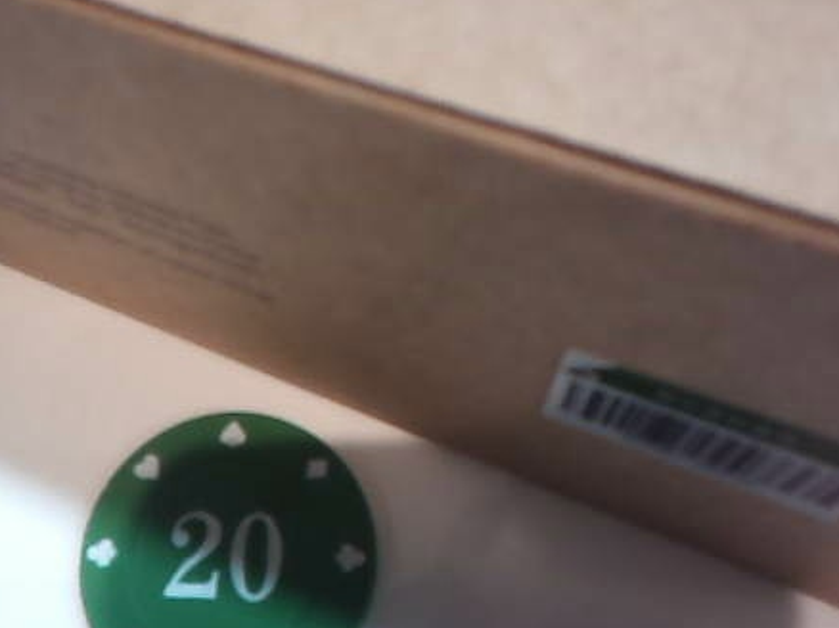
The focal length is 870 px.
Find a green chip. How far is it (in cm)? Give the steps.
Pixel: (230, 550)
Edge pixels: (81, 563), (374, 563)
Size in pixels = 374 − 81 = 293 px
Real size ≈ 3.8 cm
Depth = focal length × real size ÷ size in pixels = 870 × 3.8 ÷ 293 = 11.3 cm
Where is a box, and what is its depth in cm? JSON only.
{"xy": [464, 276], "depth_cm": 7.1}
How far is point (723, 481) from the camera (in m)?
0.085
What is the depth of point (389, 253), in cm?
7.3
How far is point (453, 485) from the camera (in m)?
0.113
